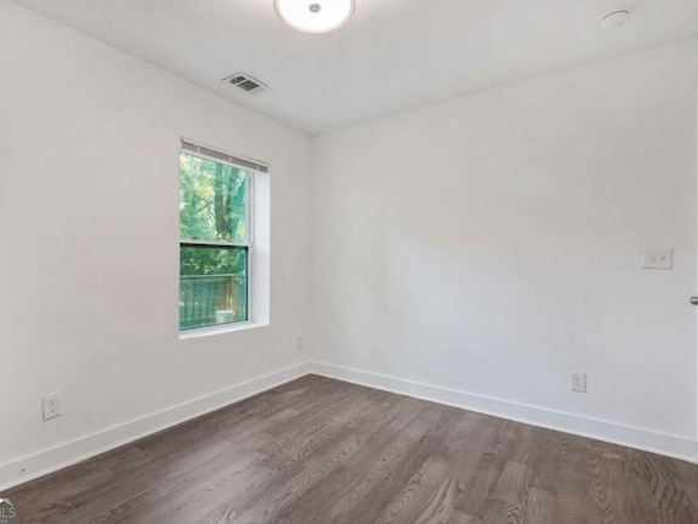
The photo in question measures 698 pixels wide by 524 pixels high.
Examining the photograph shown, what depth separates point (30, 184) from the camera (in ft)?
5.98

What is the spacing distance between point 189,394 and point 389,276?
6.15 feet

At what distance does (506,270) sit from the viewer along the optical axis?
2.75 m

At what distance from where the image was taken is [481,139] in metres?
2.83

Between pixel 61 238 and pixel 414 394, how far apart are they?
9.05 ft

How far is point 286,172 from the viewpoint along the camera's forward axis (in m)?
3.47

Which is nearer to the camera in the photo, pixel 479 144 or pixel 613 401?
pixel 613 401

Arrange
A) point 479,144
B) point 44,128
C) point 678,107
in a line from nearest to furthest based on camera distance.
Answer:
point 44,128
point 678,107
point 479,144

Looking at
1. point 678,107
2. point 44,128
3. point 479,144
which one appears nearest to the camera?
point 44,128

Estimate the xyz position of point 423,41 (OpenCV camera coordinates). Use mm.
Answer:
(441, -1317, 2185)

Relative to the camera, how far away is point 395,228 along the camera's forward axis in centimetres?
324

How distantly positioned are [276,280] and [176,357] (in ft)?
3.76

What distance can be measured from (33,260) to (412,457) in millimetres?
2371

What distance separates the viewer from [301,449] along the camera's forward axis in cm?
220

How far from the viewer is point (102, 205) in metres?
2.12

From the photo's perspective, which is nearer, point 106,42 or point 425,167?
point 106,42

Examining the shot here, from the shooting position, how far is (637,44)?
89.2 inches

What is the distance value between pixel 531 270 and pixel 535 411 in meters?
0.99

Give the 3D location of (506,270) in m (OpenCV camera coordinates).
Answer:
(1.16, 0.06, 2.75)

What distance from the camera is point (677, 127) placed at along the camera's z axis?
224 centimetres

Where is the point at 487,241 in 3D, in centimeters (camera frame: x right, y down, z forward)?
(105, -16, 281)

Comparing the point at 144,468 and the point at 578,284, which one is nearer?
the point at 144,468

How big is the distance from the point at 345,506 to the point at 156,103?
105 inches
